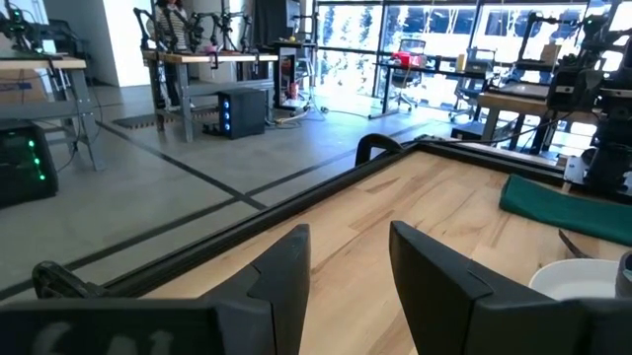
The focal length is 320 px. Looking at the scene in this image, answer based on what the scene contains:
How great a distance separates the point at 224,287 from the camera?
63 mm

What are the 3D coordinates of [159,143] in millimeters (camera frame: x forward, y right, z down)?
(3349, -1680, -394)

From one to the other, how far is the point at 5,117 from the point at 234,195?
5.098 ft

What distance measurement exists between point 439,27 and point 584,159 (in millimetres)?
4271

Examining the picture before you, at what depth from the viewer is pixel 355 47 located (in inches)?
194.51

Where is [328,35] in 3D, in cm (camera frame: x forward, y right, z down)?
(508.6, 14.6, -233.0)

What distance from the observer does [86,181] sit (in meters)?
2.44

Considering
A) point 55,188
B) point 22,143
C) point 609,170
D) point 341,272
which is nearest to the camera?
point 341,272

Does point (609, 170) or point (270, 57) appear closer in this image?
point (609, 170)

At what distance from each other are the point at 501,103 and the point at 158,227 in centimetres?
215.5

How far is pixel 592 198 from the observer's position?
22.77 inches

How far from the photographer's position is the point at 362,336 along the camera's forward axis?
28.2 cm

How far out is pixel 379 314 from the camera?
30.7cm

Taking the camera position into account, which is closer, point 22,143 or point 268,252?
point 268,252

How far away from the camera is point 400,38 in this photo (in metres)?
4.57

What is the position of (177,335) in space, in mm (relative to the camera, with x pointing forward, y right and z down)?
(36, -16, 18)

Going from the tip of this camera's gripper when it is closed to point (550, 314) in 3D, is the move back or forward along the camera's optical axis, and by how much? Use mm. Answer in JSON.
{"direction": "back", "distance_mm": 68}

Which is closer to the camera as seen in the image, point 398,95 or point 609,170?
point 609,170

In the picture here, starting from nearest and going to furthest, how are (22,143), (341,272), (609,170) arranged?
(341,272)
(609,170)
(22,143)

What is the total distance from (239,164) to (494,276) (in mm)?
3003

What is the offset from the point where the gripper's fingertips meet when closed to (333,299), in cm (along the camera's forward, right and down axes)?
(21.2, 0.4, 10.0)

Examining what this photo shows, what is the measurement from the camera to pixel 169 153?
3.12 meters

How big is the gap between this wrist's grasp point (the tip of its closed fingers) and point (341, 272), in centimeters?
26.3

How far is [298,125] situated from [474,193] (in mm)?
3892

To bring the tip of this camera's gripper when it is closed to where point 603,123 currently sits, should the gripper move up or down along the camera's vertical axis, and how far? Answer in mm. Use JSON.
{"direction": "up", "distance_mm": 119}

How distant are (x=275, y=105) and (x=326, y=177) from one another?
94.15 inches

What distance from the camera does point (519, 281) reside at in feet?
1.19
